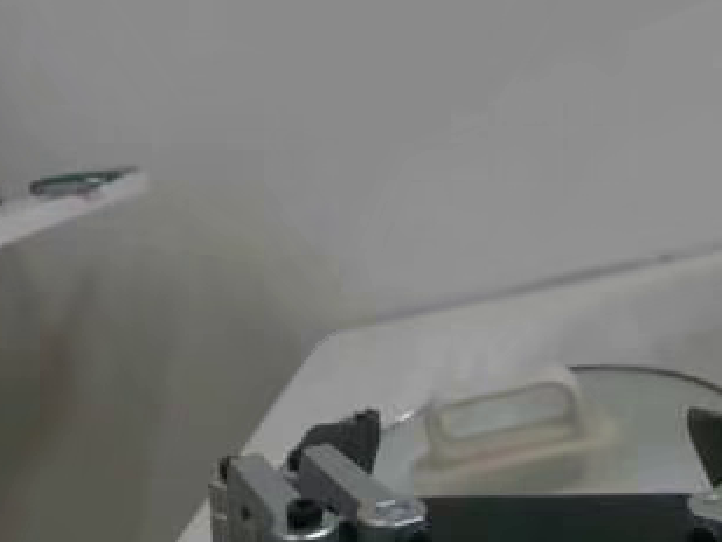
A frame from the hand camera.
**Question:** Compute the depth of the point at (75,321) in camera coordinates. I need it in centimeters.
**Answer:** Approximately 90.2 cm.

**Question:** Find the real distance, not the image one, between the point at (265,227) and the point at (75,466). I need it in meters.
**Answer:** Approximately 0.380 m.

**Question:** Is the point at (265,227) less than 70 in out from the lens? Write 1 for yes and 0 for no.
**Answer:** 1

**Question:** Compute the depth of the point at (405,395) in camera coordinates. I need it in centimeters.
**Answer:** Approximately 60.5 cm.

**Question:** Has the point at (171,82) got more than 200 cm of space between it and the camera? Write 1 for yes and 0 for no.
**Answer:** 0

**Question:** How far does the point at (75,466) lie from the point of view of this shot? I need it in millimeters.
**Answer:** Approximately 960 mm.

